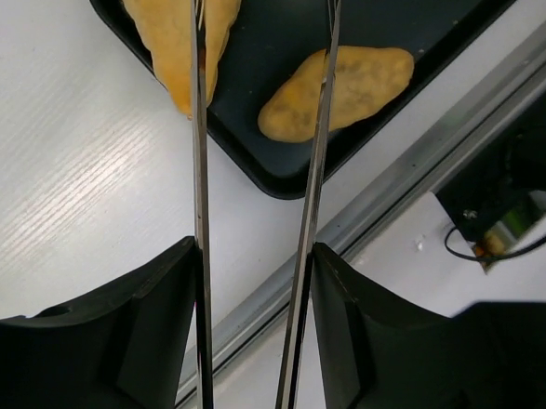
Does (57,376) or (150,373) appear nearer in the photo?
(57,376)

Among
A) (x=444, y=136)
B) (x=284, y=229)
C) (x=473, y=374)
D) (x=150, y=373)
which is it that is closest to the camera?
(x=473, y=374)

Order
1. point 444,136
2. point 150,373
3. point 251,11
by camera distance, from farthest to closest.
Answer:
1. point 444,136
2. point 251,11
3. point 150,373

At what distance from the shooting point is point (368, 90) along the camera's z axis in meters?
0.29

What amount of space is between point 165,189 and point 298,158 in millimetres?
119

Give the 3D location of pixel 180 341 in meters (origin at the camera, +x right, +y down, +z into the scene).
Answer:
(-0.031, 0.046, 0.121)

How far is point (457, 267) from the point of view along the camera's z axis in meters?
0.39

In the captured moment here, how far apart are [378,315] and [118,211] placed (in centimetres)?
27.5

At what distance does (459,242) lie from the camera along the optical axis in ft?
1.24

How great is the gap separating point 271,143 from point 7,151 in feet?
0.68

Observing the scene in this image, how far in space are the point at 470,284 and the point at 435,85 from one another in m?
0.22

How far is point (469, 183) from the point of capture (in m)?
0.37

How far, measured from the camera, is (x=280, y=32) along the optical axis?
0.983ft

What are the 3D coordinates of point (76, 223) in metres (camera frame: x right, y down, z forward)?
(-0.162, 0.016, 0.297)

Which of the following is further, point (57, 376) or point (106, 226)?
point (106, 226)

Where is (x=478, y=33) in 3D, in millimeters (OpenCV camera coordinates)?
(179, -149, 318)

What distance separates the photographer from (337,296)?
0.09 m

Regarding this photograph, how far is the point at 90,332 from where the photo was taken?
0.06 m

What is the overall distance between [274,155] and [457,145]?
19.8 centimetres

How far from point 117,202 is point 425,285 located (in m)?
0.31

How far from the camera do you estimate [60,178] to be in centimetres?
28.7

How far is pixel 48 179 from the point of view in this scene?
0.936 ft
